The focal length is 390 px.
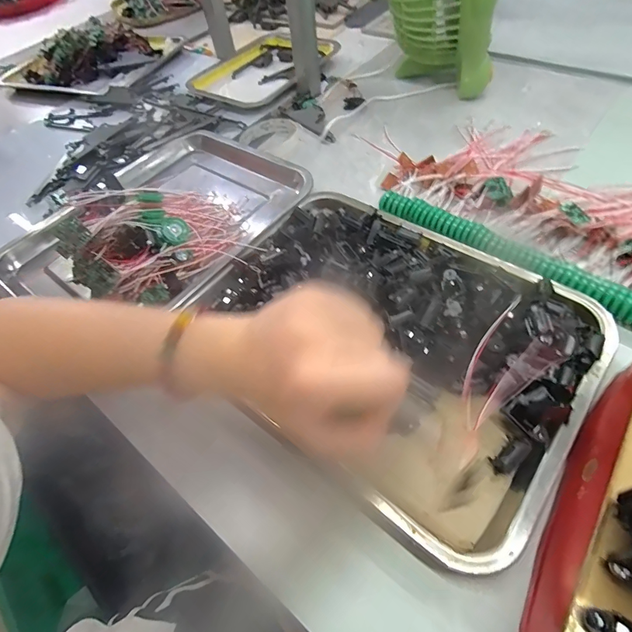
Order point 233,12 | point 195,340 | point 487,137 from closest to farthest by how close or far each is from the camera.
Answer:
1. point 195,340
2. point 487,137
3. point 233,12

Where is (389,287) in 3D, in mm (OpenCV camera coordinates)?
(65, -25, 345)

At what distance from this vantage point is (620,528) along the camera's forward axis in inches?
8.45

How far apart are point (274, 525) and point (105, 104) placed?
768mm

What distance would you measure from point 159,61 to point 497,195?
0.733m

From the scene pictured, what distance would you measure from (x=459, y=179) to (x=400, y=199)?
0.078 m

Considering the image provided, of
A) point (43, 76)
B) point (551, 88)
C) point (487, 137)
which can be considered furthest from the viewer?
point (43, 76)

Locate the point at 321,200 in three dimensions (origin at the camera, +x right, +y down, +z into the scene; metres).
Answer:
(0.007, -0.142, 0.477)

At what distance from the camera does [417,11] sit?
53.0 centimetres

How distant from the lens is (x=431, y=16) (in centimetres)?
53.1

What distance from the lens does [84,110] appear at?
2.332ft

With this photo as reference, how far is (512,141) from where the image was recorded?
1.723 feet

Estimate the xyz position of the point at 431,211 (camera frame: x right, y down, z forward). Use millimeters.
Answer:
(130, -117, 433)

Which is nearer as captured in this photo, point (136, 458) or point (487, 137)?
point (487, 137)

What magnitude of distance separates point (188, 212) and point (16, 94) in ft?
2.299

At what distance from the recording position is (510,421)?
0.974ft

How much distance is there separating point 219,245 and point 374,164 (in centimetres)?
24.2

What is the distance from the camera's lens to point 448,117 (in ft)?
1.883

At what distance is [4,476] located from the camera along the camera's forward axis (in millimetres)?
232

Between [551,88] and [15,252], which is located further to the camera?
[551,88]

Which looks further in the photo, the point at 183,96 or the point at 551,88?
the point at 183,96

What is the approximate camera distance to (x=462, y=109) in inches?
22.97

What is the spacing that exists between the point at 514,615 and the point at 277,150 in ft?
1.915
